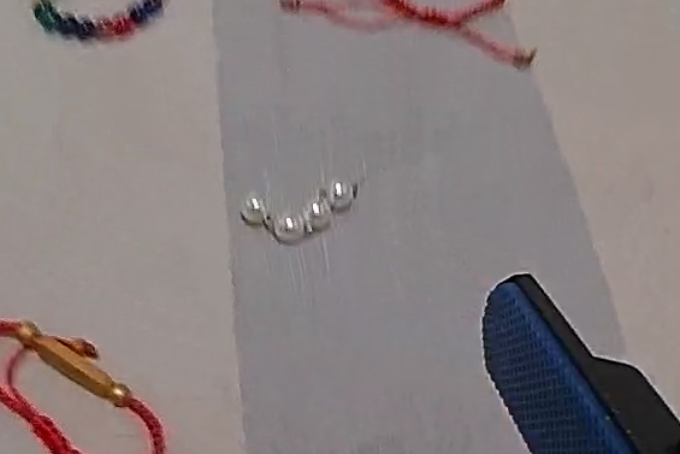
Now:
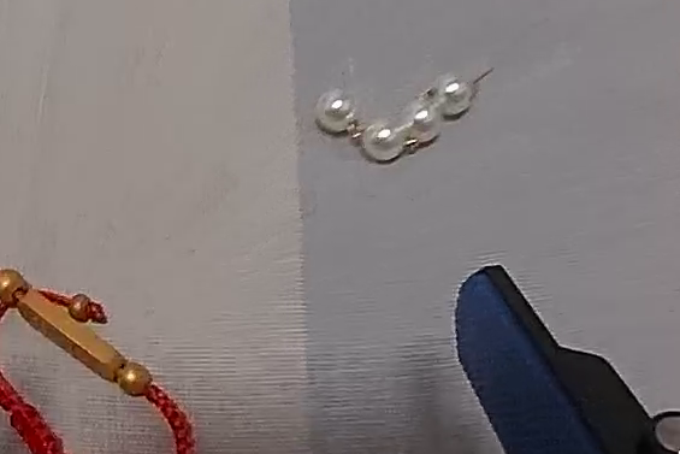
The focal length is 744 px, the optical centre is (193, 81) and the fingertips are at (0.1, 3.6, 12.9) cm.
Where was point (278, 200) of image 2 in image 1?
[216, 271]
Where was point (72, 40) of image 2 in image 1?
[61, 160]
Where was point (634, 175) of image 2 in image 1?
[481, 247]
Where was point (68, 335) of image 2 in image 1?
[72, 364]
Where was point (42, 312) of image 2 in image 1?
[53, 350]
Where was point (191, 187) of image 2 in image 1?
[154, 263]
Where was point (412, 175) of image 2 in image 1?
[311, 252]
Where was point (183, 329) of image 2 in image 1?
[152, 360]
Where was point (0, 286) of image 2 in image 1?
[21, 333]
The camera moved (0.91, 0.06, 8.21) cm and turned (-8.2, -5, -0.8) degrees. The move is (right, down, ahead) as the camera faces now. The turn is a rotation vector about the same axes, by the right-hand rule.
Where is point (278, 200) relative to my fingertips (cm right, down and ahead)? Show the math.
Match in image 1: (216, 271)
Lens distortion: too large to triangulate
Depth ≈ 18.9 cm
Right of the camera = (x − centre x) × depth ÷ focal length = (278 − 193) × 18.9 ÷ 744 = 2.2 cm
Down from the camera = (y − centre y) × depth ÷ focal length = (200 − 81) × 18.9 ÷ 744 = 3.0 cm
Offset = (right, down, depth) − fingertips = (2.2, 3.0, 18.9) − (0.1, 3.6, 12.9) = (2.1, -0.6, 6.0) cm
Would closing now pinch that exact spot? no
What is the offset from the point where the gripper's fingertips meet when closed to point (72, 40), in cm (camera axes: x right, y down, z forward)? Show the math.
Match in image 1: (61, 160)
Lens distortion: small
With the camera's turn undone = (61, 160) rotated by (8.2, 5, 0.8) degrees = (127, 51)
Disparity in x = 127 − 72 = 55 px
Pixels from centre = 127 − 193 = -66 px
Depth = (focal length × move right − pixels from centre × move ahead) ÷ disparity = (744 × 0.91 − (-66) × 8.21) ÷ 55 = (677.04 − (-541.86)) ÷ 55 = 1218.9 ÷ 55 = 22.2 cm
Right of the camera = (x − centre x) × depth ÷ focal length = (72 − 193) × 22.2 ÷ 744 = -3.6 cm
Down from the camera = (y − centre y) × depth ÷ focal length = (40 − 81) × 22.2 ÷ 744 = -1.2 cm
Offset = (right, down, depth) − fingertips = (-3.6, -1.2, 22.2) − (0.1, 3.6, 12.9) = (-3.7, -4.8, 9.3) cm
Would closing now pinch that exact spot? no
